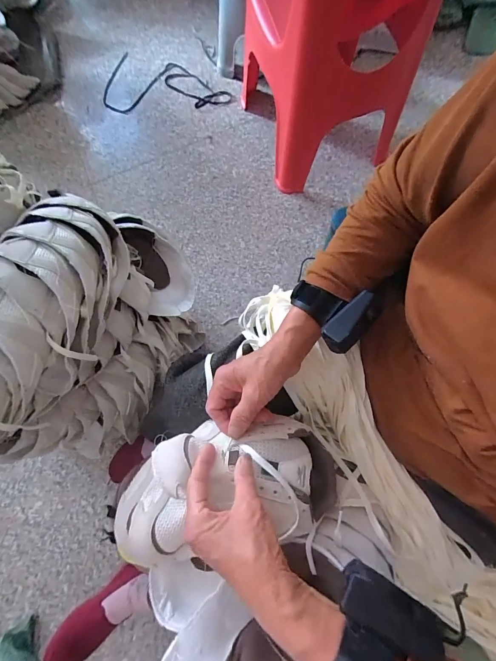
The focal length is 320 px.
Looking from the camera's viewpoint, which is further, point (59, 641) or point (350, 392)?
point (59, 641)

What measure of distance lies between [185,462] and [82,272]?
278 mm

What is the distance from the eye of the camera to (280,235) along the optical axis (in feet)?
3.057

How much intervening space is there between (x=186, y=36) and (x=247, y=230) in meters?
0.760

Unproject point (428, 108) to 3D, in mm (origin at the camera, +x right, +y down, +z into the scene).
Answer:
(593, -729, 1045)

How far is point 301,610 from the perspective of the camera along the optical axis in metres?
0.239

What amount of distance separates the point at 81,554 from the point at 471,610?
31.39 inches

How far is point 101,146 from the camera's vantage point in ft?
3.367

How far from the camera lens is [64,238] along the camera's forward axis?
41.7cm

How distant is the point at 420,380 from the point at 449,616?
0.455 meters

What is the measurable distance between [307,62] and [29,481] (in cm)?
115.8

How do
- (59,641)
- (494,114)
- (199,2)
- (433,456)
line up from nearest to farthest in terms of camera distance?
(494,114) → (433,456) → (59,641) → (199,2)

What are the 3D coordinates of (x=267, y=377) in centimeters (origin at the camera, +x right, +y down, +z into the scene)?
(2.1, 5.0, 33.8)

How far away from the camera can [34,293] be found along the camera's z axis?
0.384m

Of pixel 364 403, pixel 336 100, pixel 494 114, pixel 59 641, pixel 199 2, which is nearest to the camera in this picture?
pixel 494 114

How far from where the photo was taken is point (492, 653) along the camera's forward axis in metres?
0.488

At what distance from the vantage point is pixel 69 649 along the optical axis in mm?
601

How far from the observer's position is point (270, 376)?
339mm

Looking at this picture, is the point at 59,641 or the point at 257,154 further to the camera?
the point at 257,154

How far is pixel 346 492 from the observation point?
40.1 cm

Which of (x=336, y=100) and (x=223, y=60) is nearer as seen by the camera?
(x=336, y=100)

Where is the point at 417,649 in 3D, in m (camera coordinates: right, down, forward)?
(0.118, 0.222, 0.221)

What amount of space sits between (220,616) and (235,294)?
27.59 inches
